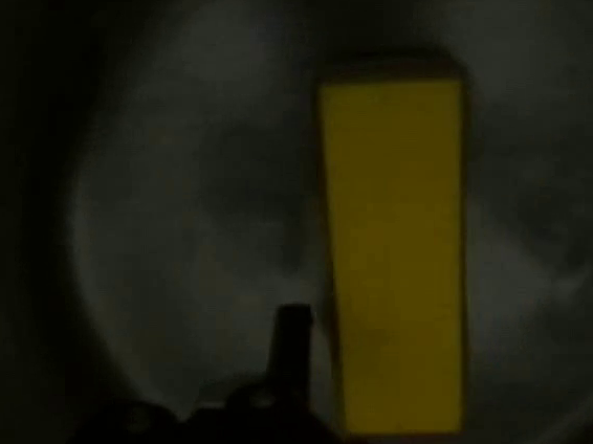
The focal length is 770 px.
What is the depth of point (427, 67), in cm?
16.2
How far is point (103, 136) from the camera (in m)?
0.177
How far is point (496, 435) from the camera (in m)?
0.217
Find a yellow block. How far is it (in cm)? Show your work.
Pixel: (388, 115)
Edge pixels: (331, 254), (462, 254)
Apparent size = 462 - 331 = 131 px
True size ≈ 2.8 cm
Depth = focal length · true size / apparent size = 770 · 2.8 / 131 = 16.5 cm
